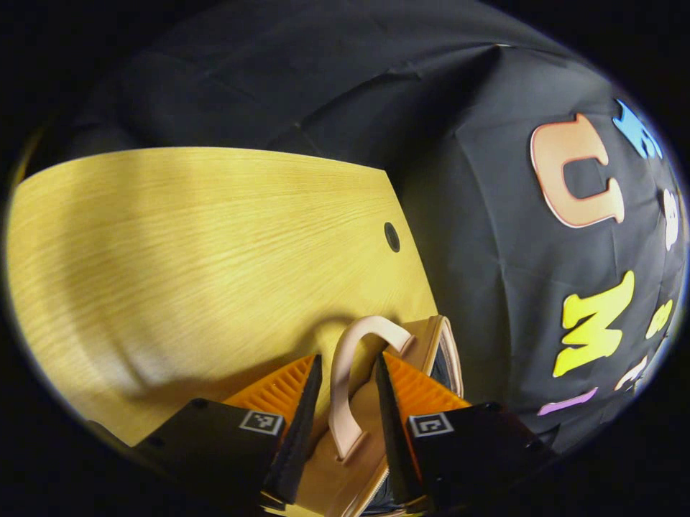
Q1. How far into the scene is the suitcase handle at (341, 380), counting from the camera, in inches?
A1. Roughly 4.6in.

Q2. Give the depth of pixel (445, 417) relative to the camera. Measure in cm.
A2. Its depth is about 5.5cm.

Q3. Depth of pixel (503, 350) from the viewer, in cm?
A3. The camera is 43.6cm from pixel (503, 350).

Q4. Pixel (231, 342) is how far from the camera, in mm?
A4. It's roughly 100mm from the lens.

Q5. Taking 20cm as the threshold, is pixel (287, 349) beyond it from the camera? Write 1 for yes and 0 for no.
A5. 0

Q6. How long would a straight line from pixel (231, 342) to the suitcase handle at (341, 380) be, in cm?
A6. approx 6.8cm

